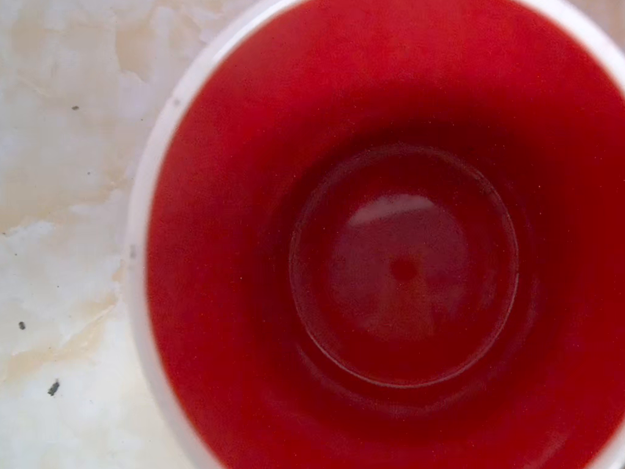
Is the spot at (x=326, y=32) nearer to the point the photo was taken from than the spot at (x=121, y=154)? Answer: yes
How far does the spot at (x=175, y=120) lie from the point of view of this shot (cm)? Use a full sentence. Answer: The z-distance from the camera to the spot at (x=175, y=120) is 6.8 cm.
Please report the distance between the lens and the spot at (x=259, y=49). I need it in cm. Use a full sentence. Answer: In this image, the depth of the spot at (x=259, y=49) is roughly 7.0 cm.
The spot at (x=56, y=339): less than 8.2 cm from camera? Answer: no
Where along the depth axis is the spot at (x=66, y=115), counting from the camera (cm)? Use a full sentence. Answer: From where the picture was taken, the spot at (x=66, y=115) is about 17.8 cm away.
